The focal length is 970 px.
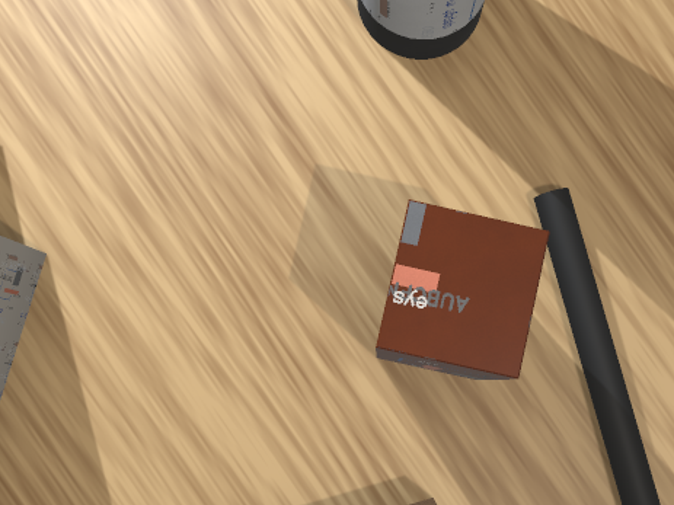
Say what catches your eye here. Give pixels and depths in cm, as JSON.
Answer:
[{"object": "hammer", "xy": [635, 483], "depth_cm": 61.0}, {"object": "box", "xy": [462, 293], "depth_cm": 45.6}]

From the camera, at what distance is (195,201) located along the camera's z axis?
2.206 feet

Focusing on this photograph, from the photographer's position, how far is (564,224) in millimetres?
634

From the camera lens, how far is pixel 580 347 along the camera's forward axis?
630 millimetres

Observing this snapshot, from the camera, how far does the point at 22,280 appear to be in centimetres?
64.2

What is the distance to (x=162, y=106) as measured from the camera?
68.2cm
